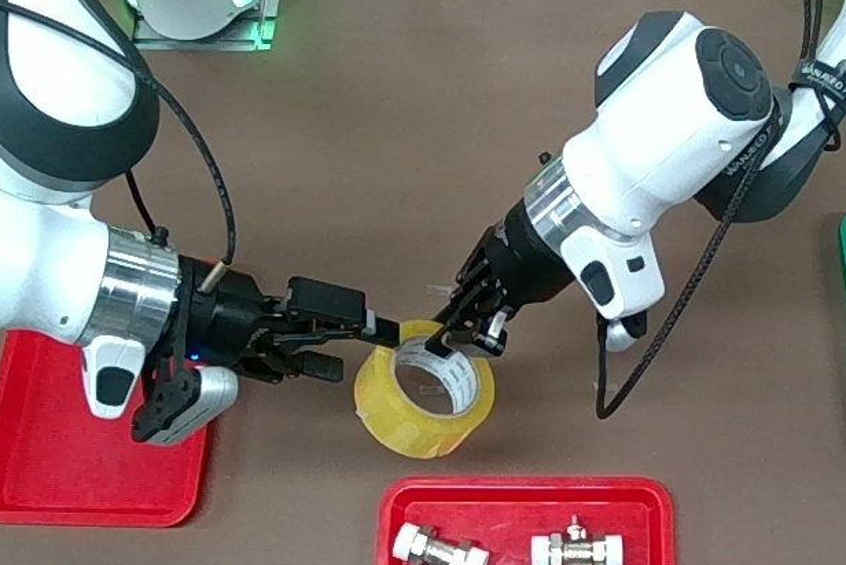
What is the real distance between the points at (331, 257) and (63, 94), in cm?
66.3
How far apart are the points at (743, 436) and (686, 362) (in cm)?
11.5
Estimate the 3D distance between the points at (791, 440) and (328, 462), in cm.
55.9
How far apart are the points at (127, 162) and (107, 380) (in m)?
0.16
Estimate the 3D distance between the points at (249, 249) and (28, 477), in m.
0.38
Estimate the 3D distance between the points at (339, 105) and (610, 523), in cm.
67.8
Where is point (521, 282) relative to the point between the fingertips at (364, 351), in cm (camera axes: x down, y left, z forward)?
-5.2, -13.7, -8.2
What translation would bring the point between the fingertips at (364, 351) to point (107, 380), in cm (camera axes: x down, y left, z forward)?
2.1, 14.9, -14.3
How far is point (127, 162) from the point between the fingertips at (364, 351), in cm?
26.8
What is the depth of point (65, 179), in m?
0.53
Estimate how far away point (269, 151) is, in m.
1.22
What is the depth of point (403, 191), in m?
1.20
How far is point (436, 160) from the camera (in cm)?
121.0
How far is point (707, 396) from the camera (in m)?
1.10
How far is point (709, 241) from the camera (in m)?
1.17
